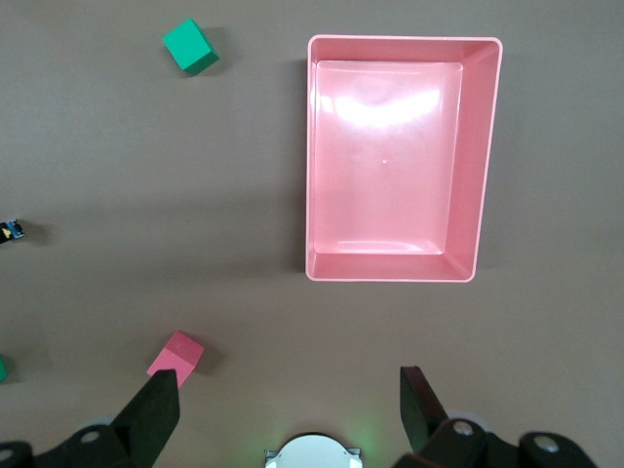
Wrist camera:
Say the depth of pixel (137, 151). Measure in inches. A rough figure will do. 23
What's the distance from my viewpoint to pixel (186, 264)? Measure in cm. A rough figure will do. 64
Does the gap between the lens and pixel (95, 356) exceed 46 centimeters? yes
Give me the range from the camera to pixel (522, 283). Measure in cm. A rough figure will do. 64
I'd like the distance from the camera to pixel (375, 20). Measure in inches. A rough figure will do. 21
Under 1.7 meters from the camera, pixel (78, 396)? yes
